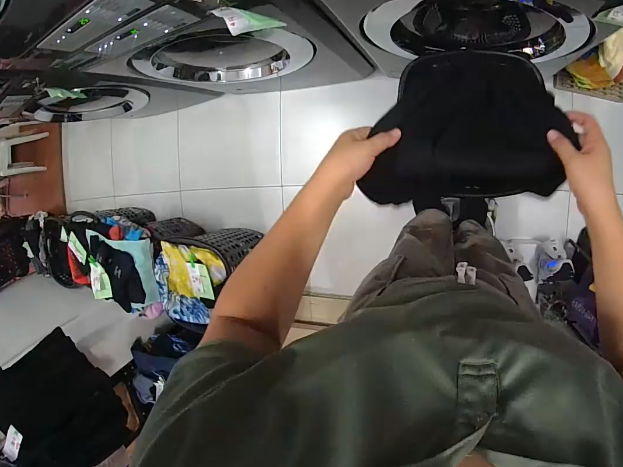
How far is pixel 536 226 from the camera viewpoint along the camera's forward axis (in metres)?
1.179

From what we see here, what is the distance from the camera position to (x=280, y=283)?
37.3cm

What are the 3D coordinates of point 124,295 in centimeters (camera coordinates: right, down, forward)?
(-75.6, 22.6, 127.4)

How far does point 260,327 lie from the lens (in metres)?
0.373

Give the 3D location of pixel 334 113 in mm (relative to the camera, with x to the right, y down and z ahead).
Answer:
(72, -452, 1304)

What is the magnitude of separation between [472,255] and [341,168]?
704 mm

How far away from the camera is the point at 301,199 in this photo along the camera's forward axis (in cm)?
38.8

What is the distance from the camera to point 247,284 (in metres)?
0.366

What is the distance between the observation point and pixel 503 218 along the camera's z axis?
120.6cm

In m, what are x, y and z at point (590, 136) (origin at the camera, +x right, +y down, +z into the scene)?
(0.295, -0.114, 0.294)

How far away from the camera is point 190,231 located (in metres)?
1.557

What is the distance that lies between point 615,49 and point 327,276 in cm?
134.7

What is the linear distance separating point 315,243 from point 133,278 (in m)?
1.110

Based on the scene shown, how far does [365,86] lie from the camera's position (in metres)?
1.226

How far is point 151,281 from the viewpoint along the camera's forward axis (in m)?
1.306

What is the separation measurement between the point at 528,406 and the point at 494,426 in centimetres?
2.6
